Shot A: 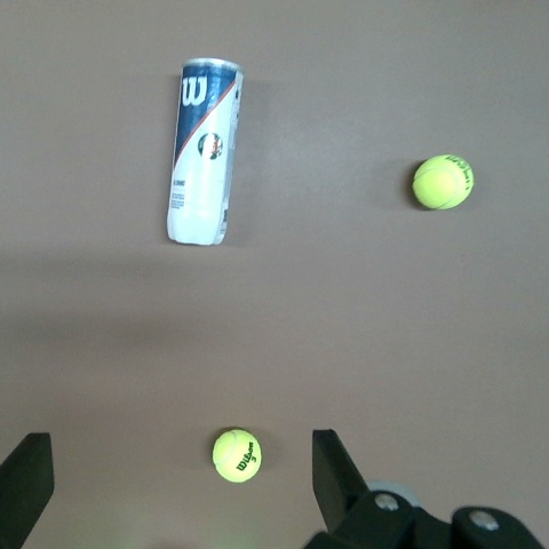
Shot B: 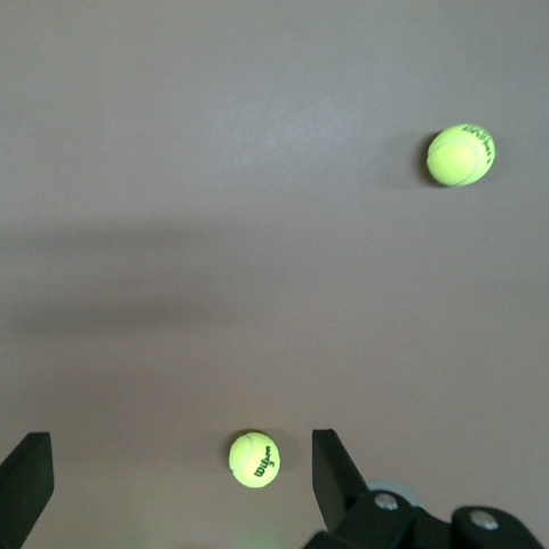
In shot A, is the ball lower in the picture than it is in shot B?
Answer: no
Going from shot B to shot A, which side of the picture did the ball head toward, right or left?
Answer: right
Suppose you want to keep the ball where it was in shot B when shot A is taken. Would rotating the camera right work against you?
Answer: no
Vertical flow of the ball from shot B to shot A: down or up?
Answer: up
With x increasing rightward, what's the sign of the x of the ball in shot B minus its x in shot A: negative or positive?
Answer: negative
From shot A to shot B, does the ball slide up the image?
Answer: no
